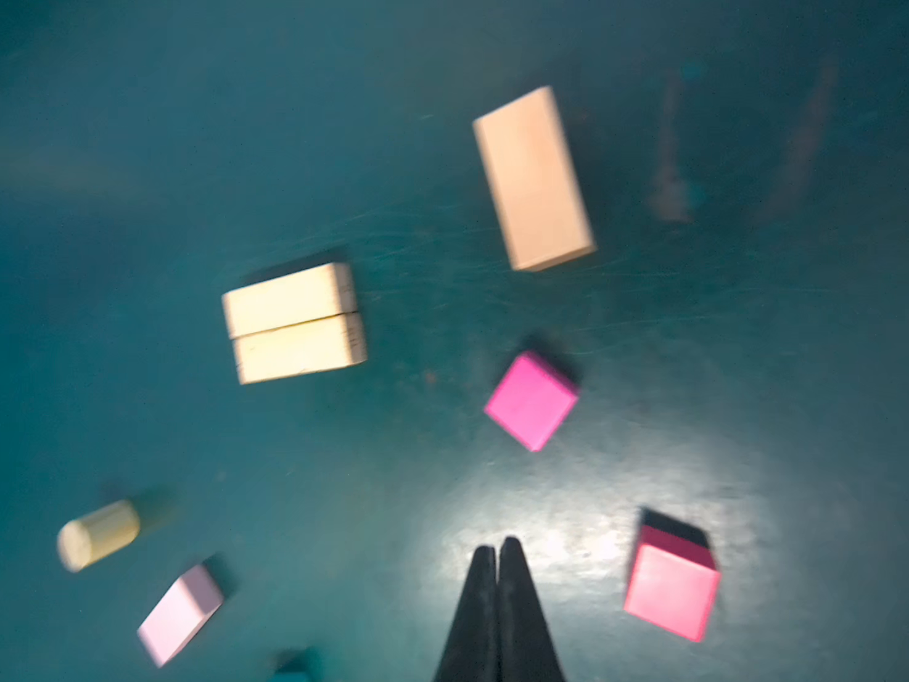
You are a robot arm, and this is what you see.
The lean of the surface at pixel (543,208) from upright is 89°.
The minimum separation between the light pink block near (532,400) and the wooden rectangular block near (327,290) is 8.7 cm.
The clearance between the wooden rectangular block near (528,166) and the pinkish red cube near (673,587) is 11.0 cm.
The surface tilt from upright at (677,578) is 89°.
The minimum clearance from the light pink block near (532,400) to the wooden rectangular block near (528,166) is 3.5 cm.
